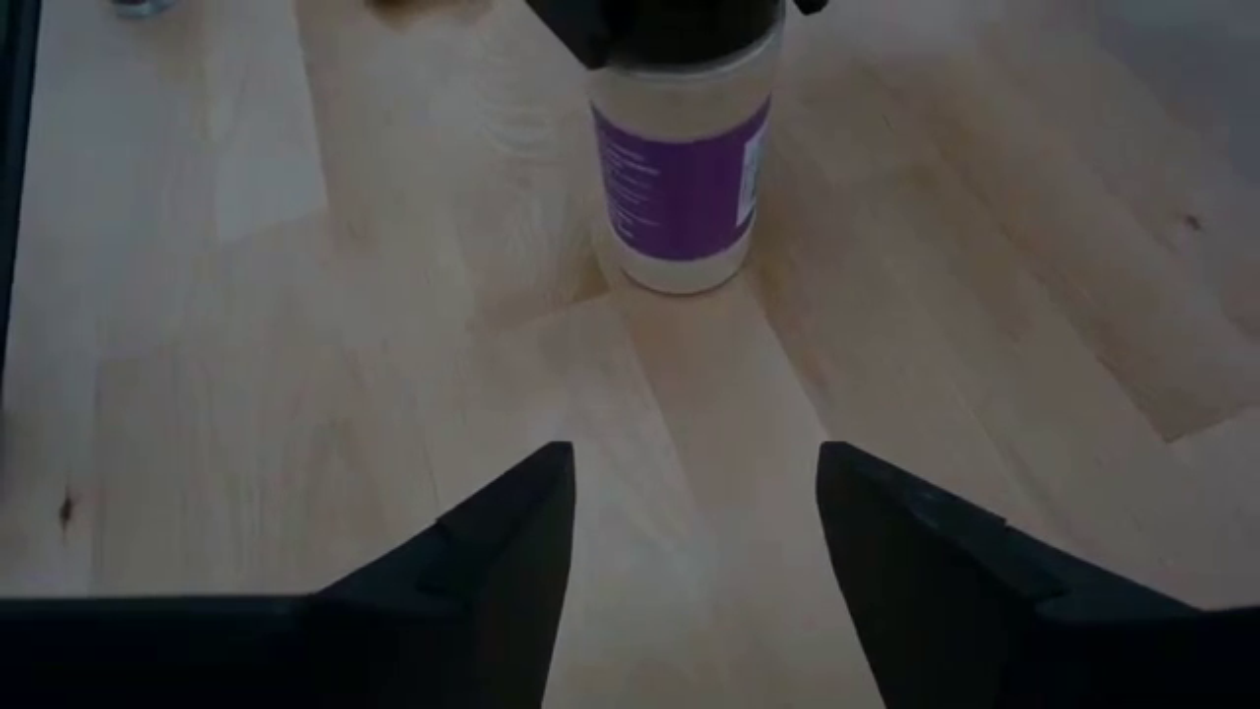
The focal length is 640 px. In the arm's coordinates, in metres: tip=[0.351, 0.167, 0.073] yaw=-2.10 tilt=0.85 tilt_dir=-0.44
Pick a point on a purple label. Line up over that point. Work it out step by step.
Purple label: pixel (680, 186)
Where the gripper would land: (704, 553)
Offset right in the picture ≈ -0.002 m
Offset up in the picture ≈ 0.077 m
Picture right, in the arm's axes = (cos(yaw), sin(yaw)) = (cos(-2.10), sin(-2.10)) = (-0.505, -0.863)
Picture up, in the arm's axes = (-sin(yaw), cos(yaw)) = (0.863, -0.505)
Move = offset right × picture right + offset up × picture up = -0.002 × (-0.505, -0.863) + 0.077 × (0.863, -0.505) = (0.067, -0.037) m
New position = tip + move = (0.351, 0.167) + (0.067, -0.037) = (0.418, 0.130) m
Distance to move = √(0.067² + (-0.037)²) = 0.077 m
Lined up before the move (within 0.02 m)? 0.077 ≥ 0.02, so no
